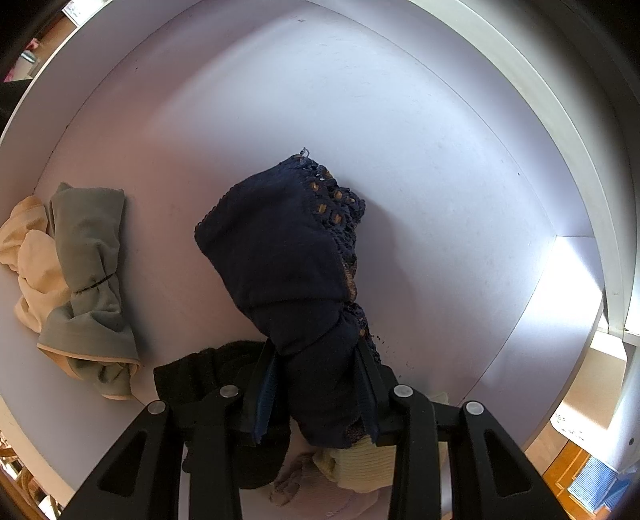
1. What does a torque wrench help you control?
It helps you control how tightly a bolt or nut is turned.
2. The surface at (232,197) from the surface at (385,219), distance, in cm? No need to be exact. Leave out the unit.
9
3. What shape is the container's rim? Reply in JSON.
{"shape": "round"}
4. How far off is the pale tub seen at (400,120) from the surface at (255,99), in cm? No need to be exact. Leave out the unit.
10
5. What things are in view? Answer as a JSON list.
["white container", "navy cloth with lacy edge", "grey-green cloth", "peach cloth", "black cloth", "cream cloth", "black gripper"]
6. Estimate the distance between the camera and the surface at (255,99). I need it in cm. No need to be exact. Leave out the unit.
13
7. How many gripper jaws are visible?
There are two gripper jaws visible.
